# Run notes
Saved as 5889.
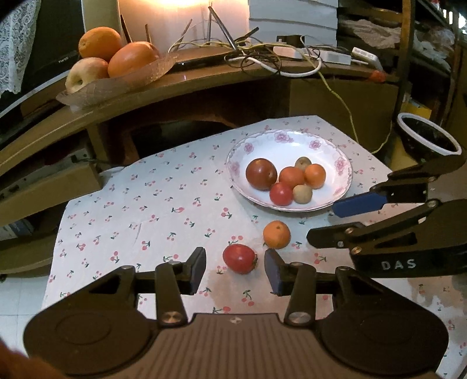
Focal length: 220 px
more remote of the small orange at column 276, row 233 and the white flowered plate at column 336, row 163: white flowered plate
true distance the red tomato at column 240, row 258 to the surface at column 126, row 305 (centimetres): 15.7
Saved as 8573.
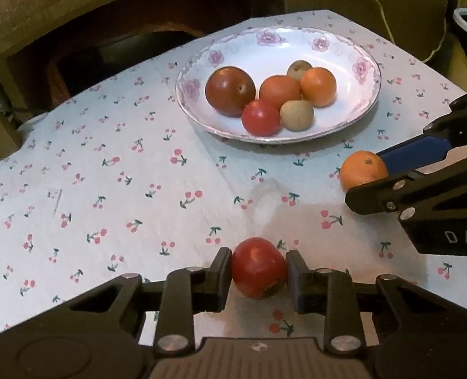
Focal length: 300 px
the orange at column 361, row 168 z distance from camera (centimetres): 16.0
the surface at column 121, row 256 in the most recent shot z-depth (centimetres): 19.1
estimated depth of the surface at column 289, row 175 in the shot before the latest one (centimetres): 27.1
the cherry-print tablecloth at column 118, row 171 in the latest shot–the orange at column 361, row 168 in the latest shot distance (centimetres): 19.1
